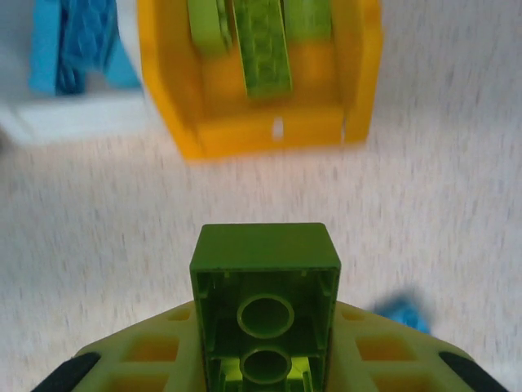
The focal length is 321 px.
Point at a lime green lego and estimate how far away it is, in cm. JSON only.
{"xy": [265, 269], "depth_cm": 6.6}
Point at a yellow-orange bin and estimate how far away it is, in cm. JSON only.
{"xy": [270, 135], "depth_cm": 19.9}
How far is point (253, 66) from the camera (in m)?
0.21
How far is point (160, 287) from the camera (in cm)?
25.0
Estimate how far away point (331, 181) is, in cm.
23.2
